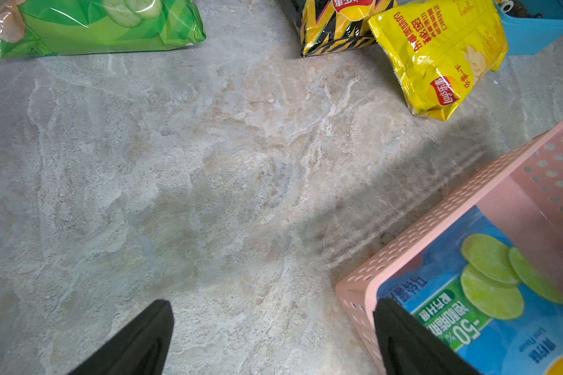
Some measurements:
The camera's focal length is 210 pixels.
The gripper backs away from the light green bag at (x=50, y=25) by moving to the right.
In this photo, the way the black-and-yellow bag at (x=330, y=19) must go, left or right, to reach the pink basket at (x=524, y=190) is right.
The gripper backs away from the yellow bag at (x=440, y=36) by moving to the left.
For the pink basket at (x=524, y=190) versus the black-and-yellow bag at (x=330, y=19) in the camera frame, the vertical direction is down.
